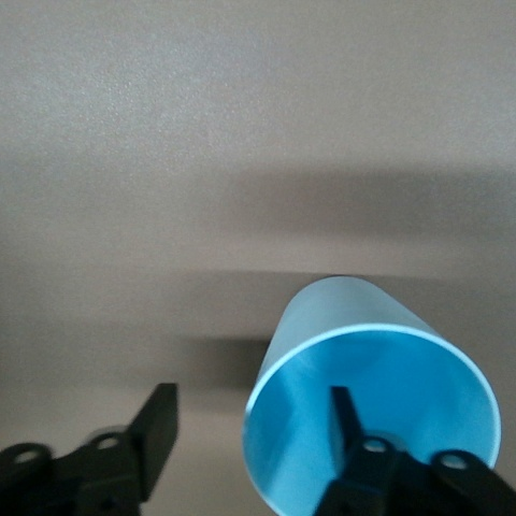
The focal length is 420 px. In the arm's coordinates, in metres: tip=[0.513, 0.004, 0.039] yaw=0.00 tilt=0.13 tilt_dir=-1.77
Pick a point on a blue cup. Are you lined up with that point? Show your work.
Blue cup: at (421, 397)
Spot straight below the gripper: (260, 365)
Offset right in the image ~ 0.069 m
Offset up in the image ~ 0.005 m (measured parallel to the ground, though from here the point appears below the landing spot)
Image right, in the arm's axes = (cos(yaw), sin(yaw)) = (cos(0.00), sin(0.00)) = (1.000, 0.000)
Image up, in the arm's axes = (-sin(yaw), cos(yaw)) = (0.000, 1.000)
Move = offset right * image right + offset up * image up = 0.069 * (1.000, 0.000) + 0.005 * (0.000, 1.000) = (0.069, 0.005) m
Goal = tip + move = (0.513, 0.004) + (0.069, 0.005) = (0.582, 0.009) m
Distance to move = sqrt(0.069**2 + 0.005**2) = 0.069 m
Lined up (within 0.02 m)? 0.069 >= 0.02, so no
